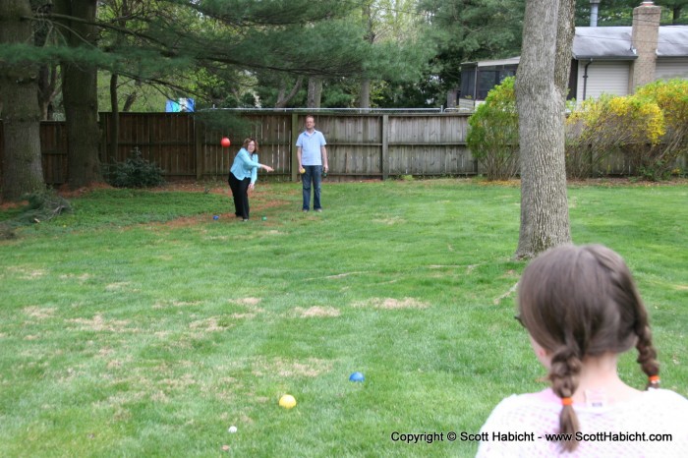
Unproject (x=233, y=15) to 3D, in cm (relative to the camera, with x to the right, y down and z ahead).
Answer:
(-208, -402, 1291)

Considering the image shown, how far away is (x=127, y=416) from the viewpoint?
407 centimetres

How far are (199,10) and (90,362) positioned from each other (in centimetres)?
930

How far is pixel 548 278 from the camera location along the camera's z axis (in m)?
1.56

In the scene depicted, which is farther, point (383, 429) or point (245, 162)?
point (245, 162)

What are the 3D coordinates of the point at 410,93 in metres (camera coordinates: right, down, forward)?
(3.47, -7.08, 36.00)

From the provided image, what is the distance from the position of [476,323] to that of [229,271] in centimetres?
358

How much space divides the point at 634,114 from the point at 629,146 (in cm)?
130

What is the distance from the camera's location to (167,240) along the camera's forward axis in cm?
1074

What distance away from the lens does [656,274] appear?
7.50 meters

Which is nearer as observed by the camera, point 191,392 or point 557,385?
point 557,385

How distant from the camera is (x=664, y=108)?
17.3m

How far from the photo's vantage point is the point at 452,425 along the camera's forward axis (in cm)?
387

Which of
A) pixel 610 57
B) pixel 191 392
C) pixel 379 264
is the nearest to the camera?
pixel 191 392

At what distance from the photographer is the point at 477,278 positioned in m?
7.33

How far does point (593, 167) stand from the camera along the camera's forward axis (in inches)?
724

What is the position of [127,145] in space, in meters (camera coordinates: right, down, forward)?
(-6.07, -2.33, 19.25)

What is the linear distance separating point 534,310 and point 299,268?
6961 mm

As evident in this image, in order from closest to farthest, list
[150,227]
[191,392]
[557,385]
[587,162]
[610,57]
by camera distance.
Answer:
[557,385], [191,392], [150,227], [587,162], [610,57]

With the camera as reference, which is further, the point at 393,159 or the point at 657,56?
the point at 657,56

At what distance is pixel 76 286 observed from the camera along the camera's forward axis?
25.3 feet

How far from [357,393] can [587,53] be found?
23.2m

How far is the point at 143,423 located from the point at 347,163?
53.5ft
